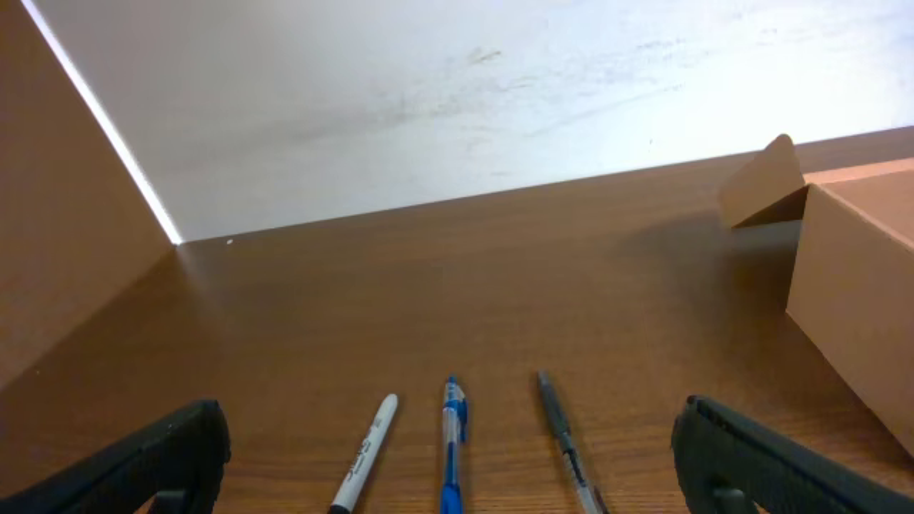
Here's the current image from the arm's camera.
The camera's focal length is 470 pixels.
Q1. lateral offset of the white marker seen at x=363, y=464 from the gripper fingers? I need it in centimetres. Digits only. Positive means left.
A1. 6

Q2. Check the distance from my fingertips to the blue pen seen at x=454, y=399. I need it in centimetres. Digits only.
A2. 23

Q3. What forward advance puts the fingertips level with the white marker seen at x=363, y=464? I need it in centimetres. Digits only.
A3. 13

